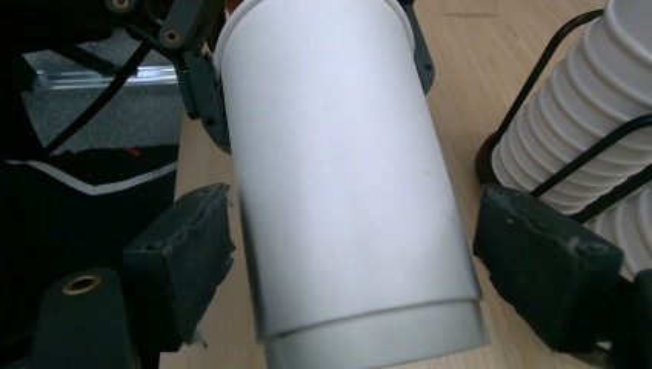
- Tell me the distance from the camera to pixel 377,246.
- 8.2 centimeters
- Find the distance between pixel 377,246 and pixel 512,208.
- 3.3 centimeters
- What is the depth value of pixel 583,26?
- 44.4 centimeters
- How far from the camera would you say pixel 595,77 is?
- 19.5 centimeters
- Order pixel 188,314 and pixel 162,100 by distance to the camera: which is closest?
- Pixel 188,314
- Distance of pixel 216,152 from the lens?
- 29.9 centimeters
- Is pixel 512,208 less than 6 centimeters away from where the picture was taken? Answer yes or no.
- No
